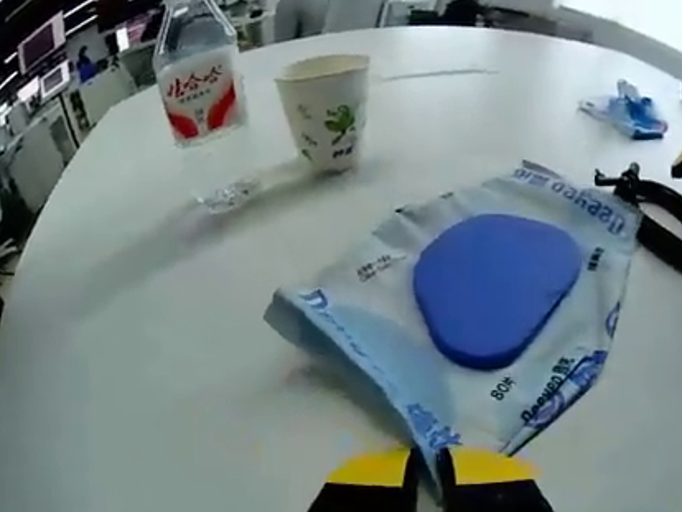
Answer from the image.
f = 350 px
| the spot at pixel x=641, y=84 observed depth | 59.5 centimeters. |
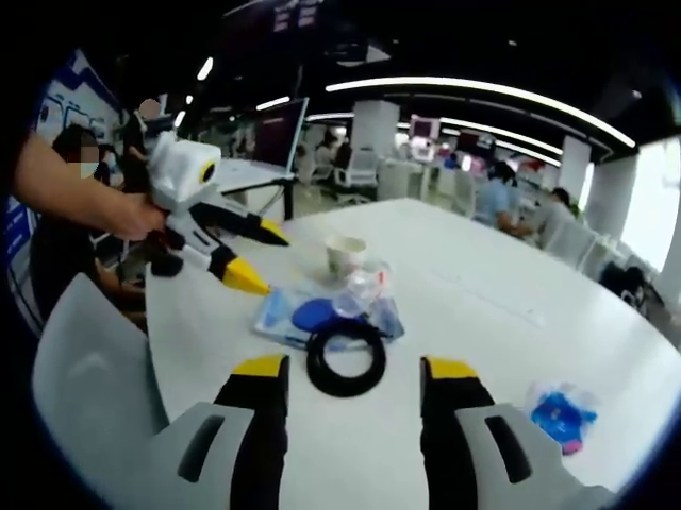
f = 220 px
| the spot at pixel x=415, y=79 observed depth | 310.5 centimeters. |
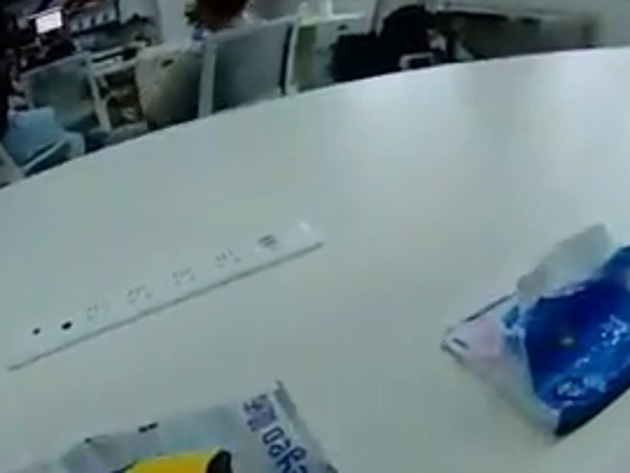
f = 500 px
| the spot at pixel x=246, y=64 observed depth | 168.1 centimeters. |
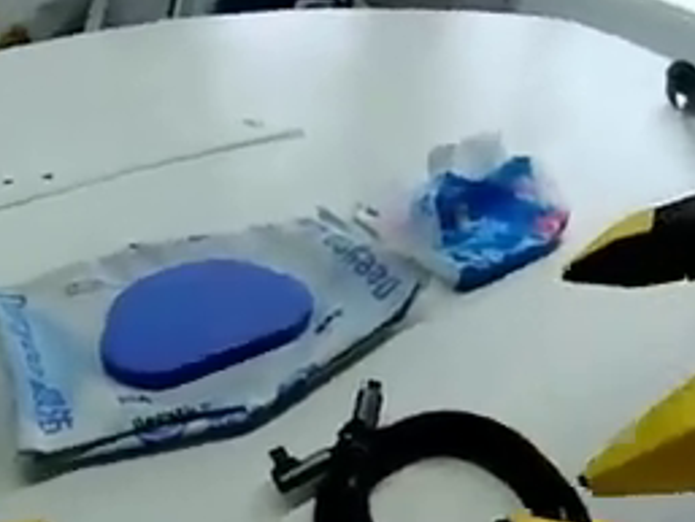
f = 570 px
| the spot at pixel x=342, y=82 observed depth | 67.7 centimeters. |
